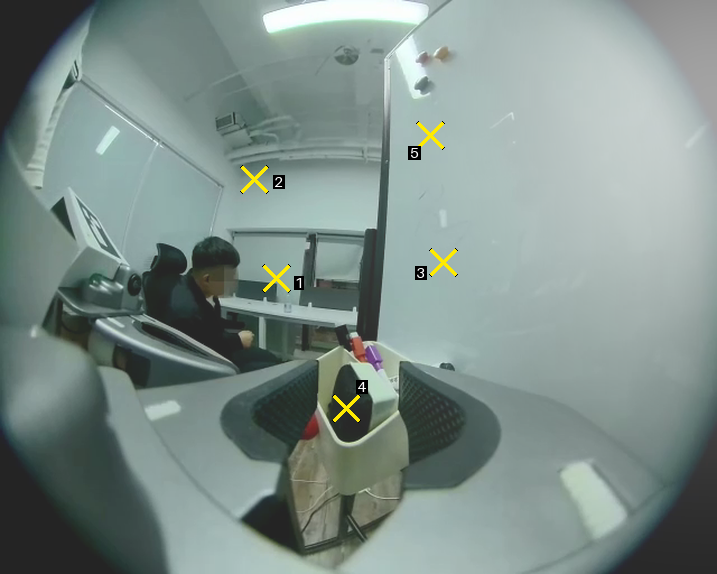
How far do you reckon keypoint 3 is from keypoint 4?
Looks like 0.148 meters.
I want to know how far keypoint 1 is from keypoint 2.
Around 1.619 meters.
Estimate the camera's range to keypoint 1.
Close to 2.247 meters.
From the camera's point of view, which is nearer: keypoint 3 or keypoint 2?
Keypoint 3 is closest.
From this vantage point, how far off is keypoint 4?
Depth: 0.108 meters.
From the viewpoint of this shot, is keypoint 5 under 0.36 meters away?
yes
